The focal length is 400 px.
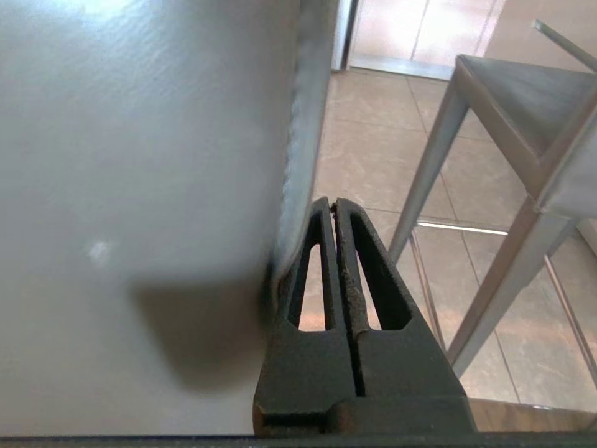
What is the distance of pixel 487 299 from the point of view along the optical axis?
0.562m

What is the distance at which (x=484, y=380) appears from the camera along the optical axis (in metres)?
0.879

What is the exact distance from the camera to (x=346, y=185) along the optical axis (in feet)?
4.539

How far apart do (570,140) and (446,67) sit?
2.008 m

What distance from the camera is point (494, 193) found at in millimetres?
1460

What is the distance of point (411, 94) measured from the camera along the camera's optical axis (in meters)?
2.061

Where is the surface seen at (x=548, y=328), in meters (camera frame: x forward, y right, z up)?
(1.010, 0.640, -0.266)

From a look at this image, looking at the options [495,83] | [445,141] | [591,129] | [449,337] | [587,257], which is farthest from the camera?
[587,257]

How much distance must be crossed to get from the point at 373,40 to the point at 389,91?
0.313 metres

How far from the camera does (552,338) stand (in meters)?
0.987

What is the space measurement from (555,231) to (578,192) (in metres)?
0.061

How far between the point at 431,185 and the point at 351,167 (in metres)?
0.606

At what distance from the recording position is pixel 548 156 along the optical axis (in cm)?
45.3

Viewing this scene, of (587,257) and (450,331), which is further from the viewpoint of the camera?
(587,257)

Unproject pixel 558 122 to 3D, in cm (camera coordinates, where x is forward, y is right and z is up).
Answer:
(54.6, 35.9, 14.0)

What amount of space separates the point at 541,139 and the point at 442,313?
0.606 m

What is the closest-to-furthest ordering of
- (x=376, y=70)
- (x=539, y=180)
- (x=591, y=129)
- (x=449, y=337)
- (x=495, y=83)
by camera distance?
(x=591, y=129) < (x=539, y=180) < (x=495, y=83) < (x=449, y=337) < (x=376, y=70)

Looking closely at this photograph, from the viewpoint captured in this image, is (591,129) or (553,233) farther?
(553,233)

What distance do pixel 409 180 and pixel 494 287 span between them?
949 mm

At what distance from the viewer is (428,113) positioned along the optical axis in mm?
1913

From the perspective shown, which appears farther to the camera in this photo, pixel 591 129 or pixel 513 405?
pixel 513 405

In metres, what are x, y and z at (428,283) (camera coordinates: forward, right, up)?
(1.053, 0.343, -0.156)

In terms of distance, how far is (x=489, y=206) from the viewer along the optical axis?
1393mm
